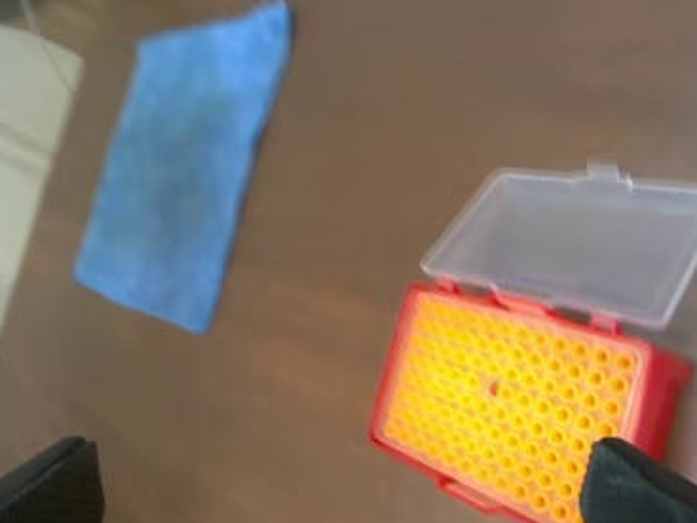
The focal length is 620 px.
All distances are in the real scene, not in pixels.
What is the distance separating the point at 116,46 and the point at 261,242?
1.583ft

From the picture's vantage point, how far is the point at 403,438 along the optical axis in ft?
0.998

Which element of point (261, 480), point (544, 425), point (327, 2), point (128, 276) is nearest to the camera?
point (544, 425)

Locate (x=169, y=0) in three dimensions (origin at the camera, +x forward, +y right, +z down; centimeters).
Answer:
(74.8, -21.7, -31.7)

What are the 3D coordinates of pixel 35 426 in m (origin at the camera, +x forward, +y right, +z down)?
(0.727, -0.369, 0.195)

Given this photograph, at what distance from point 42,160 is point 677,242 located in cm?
168.9

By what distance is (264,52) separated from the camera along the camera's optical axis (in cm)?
56.9

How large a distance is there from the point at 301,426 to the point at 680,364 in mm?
253

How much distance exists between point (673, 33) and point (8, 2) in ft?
4.732

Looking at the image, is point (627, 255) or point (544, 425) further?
point (627, 255)

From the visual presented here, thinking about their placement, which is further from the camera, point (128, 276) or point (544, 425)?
point (128, 276)

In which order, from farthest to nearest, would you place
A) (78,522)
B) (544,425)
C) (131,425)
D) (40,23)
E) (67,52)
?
(67,52) → (40,23) → (131,425) → (544,425) → (78,522)

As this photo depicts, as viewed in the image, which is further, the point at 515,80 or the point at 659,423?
the point at 515,80

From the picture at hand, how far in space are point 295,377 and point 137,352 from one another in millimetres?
231

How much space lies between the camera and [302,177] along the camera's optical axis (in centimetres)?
49.7

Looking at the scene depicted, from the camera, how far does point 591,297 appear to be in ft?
0.869

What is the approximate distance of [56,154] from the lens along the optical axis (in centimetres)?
88.8

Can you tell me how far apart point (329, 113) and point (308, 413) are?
0.231 metres

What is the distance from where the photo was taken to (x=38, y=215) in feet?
2.873

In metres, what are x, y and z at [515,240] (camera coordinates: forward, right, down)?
(0.319, 0.085, -0.011)

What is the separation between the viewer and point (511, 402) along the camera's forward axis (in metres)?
0.272

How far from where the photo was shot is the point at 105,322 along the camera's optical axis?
66.8 centimetres

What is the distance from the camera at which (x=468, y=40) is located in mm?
411
